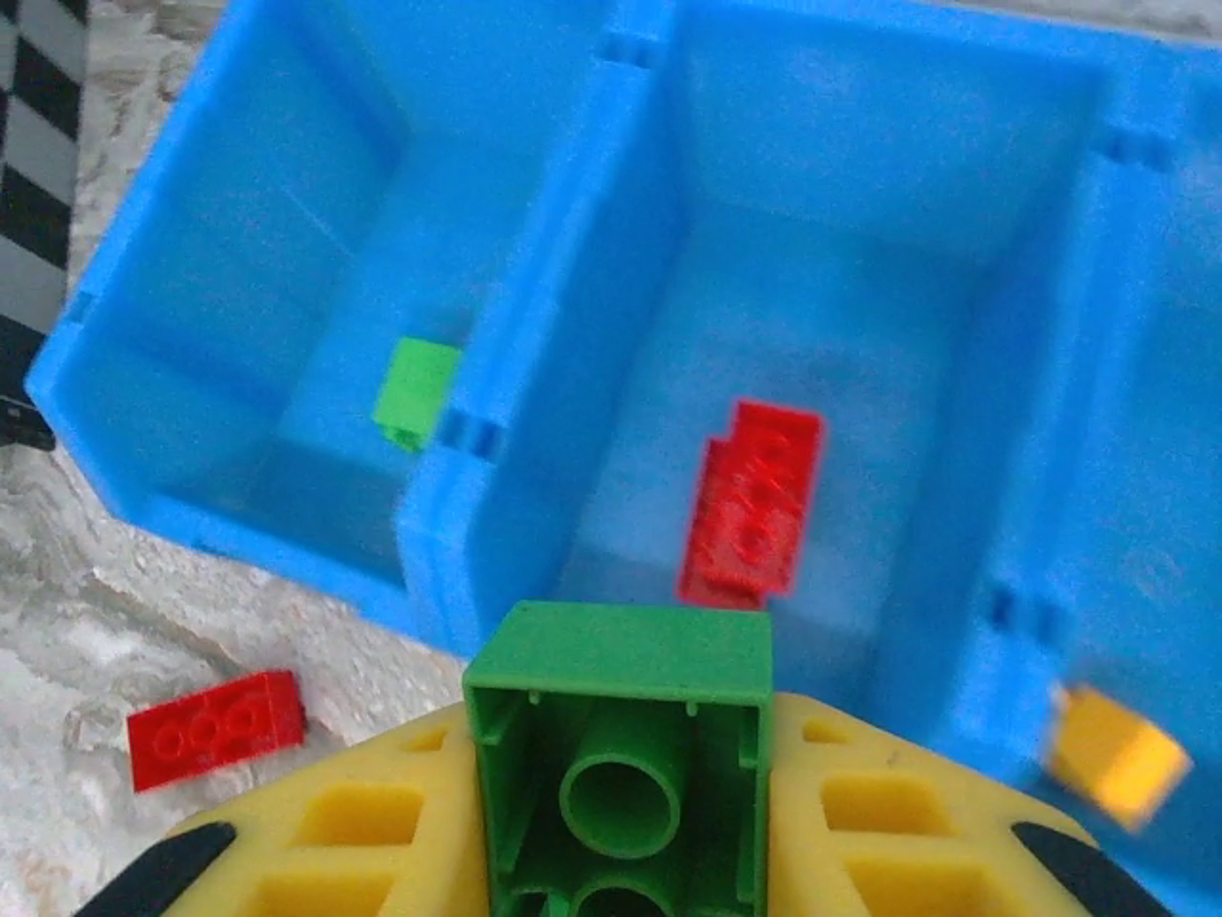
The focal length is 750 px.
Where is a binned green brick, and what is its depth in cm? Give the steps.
Location: (415, 392)
Opposite edges: (394, 444), (432, 340)
Size in the image = sqrt((432 - 394)^2 + (444 - 340)^2) = 111 px
Real size: about 4.6 cm
Distance from the camera = focal length * real size / size in the image = 750 * 4.6 / 111 = 31.1 cm
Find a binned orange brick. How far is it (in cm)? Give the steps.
Location: (1117, 751)
Opposite edges: (1079, 793), (1137, 713)
Size in the image = sqrt((1137 - 1079)^2 + (793 - 713)^2) = 99 px
Real size: about 3.3 cm
Distance from the camera = focal length * real size / size in the image = 750 * 3.3 / 99 = 25.0 cm
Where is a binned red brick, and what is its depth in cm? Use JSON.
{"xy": [755, 501], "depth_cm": 25.9}
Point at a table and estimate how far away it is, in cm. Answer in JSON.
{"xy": [115, 575], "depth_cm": 34.5}
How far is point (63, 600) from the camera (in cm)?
34.6
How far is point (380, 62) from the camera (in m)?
0.33
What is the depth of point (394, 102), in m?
0.35
